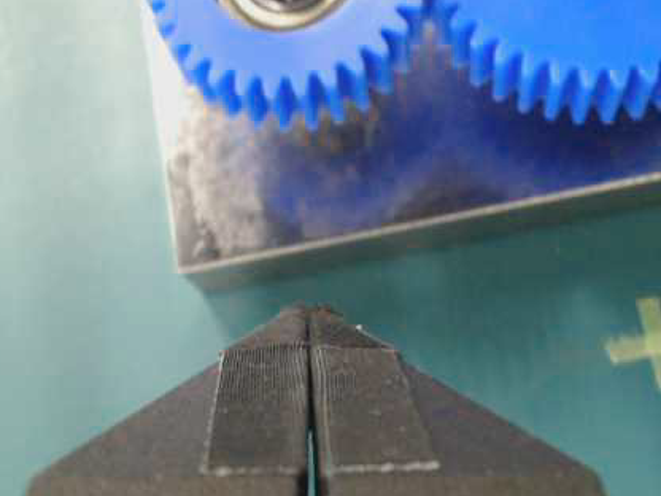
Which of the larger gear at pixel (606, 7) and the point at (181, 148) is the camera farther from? The point at (181, 148), I'd say.
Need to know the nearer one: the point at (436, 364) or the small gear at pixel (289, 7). The small gear at pixel (289, 7) is closer to the camera.
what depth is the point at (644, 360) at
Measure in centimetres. Looks like 26.2 centimetres.
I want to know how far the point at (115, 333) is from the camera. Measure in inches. About 11.1 inches from the camera.
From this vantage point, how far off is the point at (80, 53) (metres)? Close to 0.305 metres.
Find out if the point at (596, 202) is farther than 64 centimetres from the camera no
